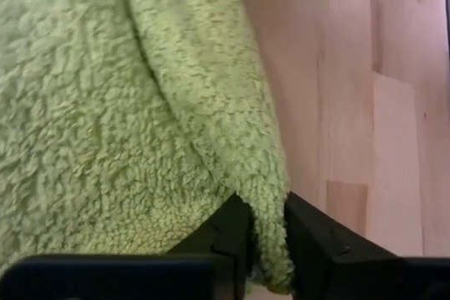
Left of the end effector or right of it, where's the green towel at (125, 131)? Left
